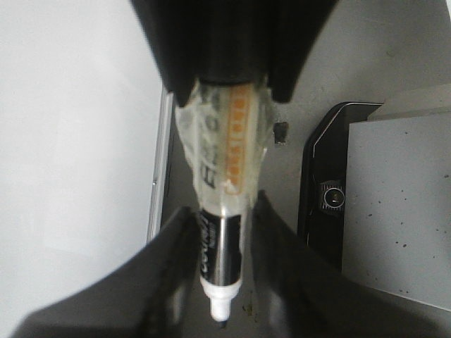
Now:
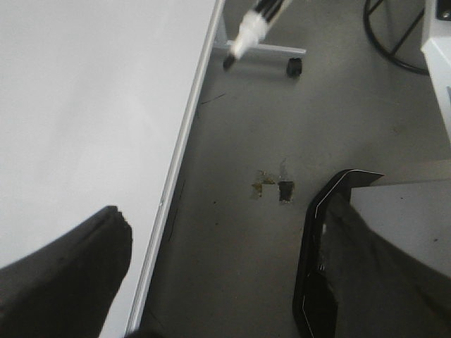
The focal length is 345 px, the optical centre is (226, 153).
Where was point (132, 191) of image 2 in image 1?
[120, 176]
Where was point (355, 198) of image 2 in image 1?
[355, 134]
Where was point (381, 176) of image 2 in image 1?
[379, 106]
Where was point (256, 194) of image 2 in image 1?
hidden
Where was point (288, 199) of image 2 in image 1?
[283, 141]
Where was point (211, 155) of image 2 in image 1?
hidden
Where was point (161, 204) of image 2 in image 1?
[154, 183]
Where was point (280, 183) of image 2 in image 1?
[273, 125]
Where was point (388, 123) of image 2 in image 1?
[382, 47]
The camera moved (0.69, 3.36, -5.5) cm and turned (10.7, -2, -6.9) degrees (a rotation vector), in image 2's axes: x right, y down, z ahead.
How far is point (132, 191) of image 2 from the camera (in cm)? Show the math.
In image 1: (120, 176)
Lens distortion: small
Corrected for the turn = (120, 176) rotated by (-10.7, 2, 6.9) degrees = (124, 229)
Shift in y = 229 - 191 = 38 px
Pixels from centre = 229 - 153 = 76 px
Depth = (focal length · move down - pixels from centre · move ahead) / shift = (345 · 3.36 - 76 · (-5.5)) / 38 = (1159.2 - (-418)) / 38 = 1577.2 / 38 = 41.5 cm
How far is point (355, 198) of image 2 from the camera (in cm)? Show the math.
In image 1: (355, 134)
Lens distortion: small
Corrected for the turn = (355, 134) rotated by (-10.7, 2, 6.9) degrees = (368, 216)
Shift in y = 216 - 198 = 18 px
Pixels from centre = 216 - 153 = 63 px
Depth = (focal length · move down - pixels from centre · move ahead) / shift = (345 · 3.36 - 63 · (-5.5)) / 18 = (1159.2 - (-346.5)) / 18 = 1505.7 / 18 = 83.7 cm
